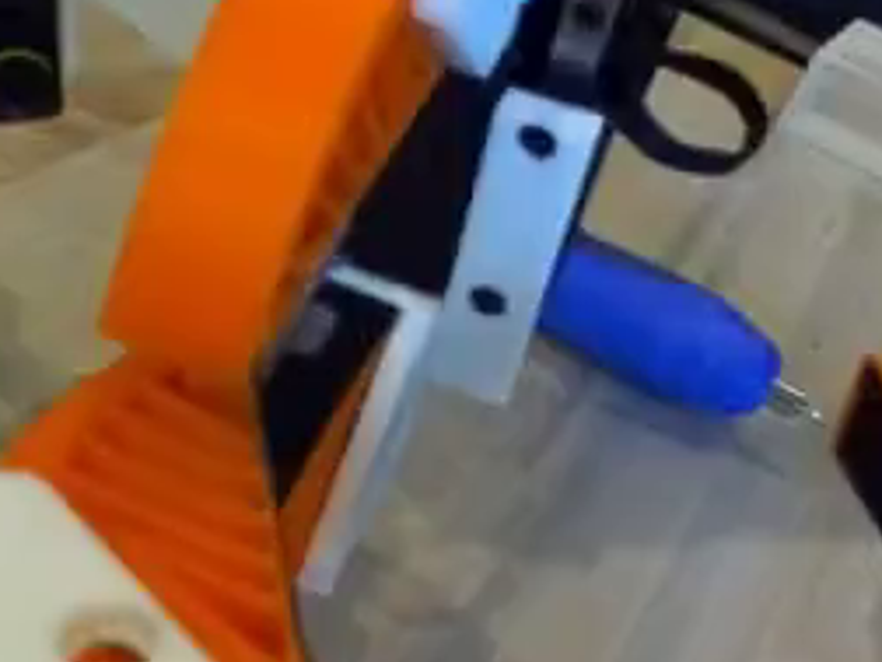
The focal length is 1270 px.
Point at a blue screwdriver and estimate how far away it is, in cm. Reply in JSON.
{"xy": [631, 313], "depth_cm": 48.9}
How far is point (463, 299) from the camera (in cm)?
25.2
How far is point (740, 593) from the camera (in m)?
0.427
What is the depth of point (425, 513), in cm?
41.6
